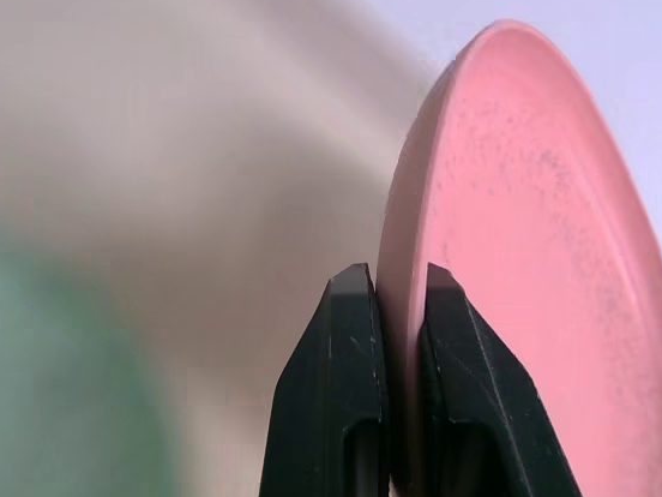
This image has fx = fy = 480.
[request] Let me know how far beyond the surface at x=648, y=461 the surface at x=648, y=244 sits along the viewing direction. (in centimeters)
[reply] The surface at x=648, y=244 is farther from the camera than the surface at x=648, y=461 by 3.7 cm.
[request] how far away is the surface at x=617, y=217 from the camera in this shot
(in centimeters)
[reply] The surface at x=617, y=217 has a depth from the camera of 22.8 cm.
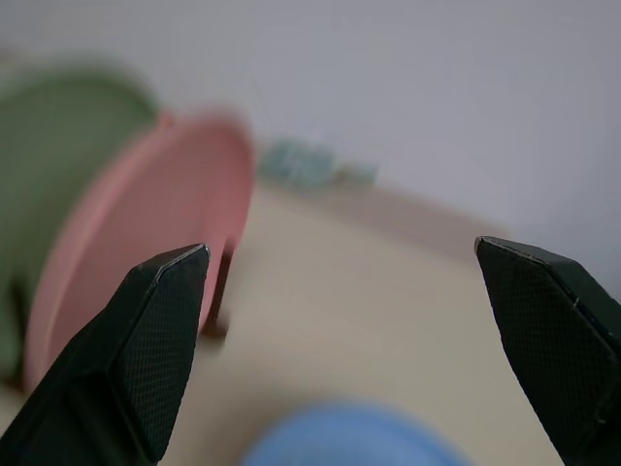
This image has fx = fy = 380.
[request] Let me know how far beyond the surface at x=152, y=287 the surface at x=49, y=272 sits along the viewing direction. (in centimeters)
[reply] The surface at x=49, y=272 is farther from the camera than the surface at x=152, y=287 by 5.5 cm.
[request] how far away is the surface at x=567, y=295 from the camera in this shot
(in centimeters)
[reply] The surface at x=567, y=295 has a depth from the camera of 6.8 cm.
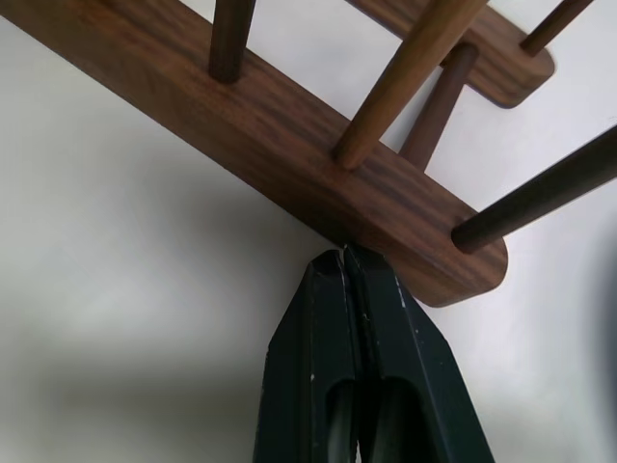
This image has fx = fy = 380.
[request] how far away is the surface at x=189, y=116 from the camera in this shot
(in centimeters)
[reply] The surface at x=189, y=116 has a depth from the camera of 9.5 cm.
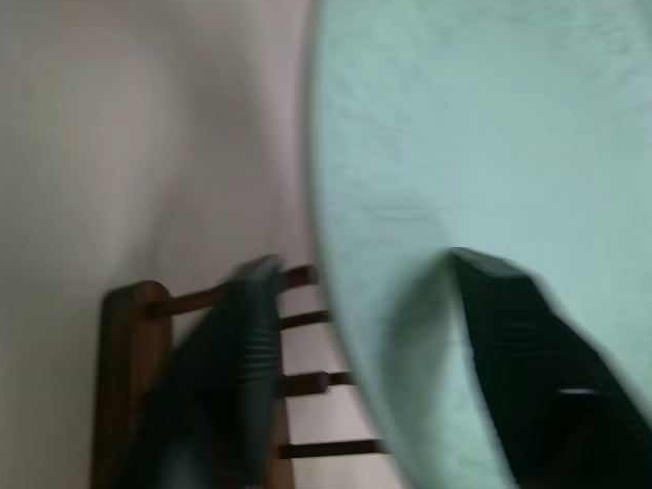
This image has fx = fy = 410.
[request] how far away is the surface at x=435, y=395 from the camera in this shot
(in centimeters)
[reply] The surface at x=435, y=395 has a depth from the camera of 9.3 cm.
